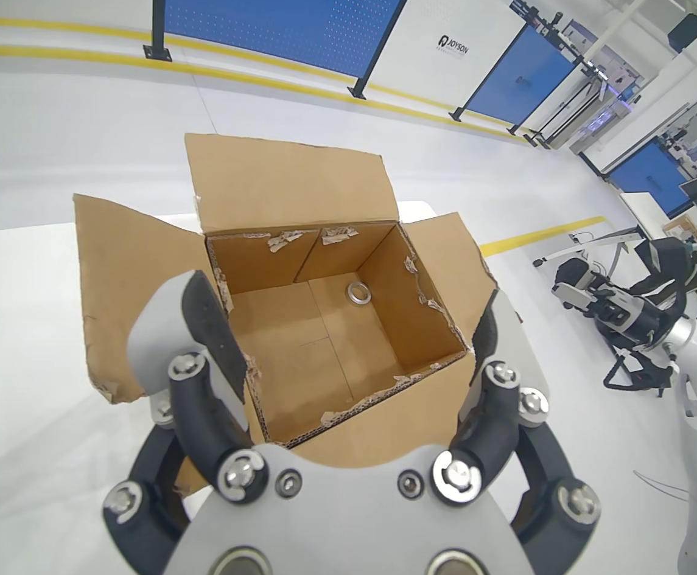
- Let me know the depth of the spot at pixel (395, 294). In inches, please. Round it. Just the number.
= 20
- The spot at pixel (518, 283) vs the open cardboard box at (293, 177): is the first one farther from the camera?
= yes
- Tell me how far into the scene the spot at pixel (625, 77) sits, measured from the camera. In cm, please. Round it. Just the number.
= 366
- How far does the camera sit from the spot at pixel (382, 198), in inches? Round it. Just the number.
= 19
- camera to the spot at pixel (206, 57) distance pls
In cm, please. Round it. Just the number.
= 173
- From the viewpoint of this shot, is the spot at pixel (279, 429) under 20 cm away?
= no
